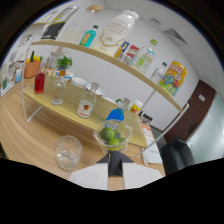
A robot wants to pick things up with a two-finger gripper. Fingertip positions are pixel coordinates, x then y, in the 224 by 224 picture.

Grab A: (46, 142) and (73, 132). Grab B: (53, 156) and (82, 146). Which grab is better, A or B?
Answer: B

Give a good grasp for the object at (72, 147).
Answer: [[53, 146], [83, 155]]

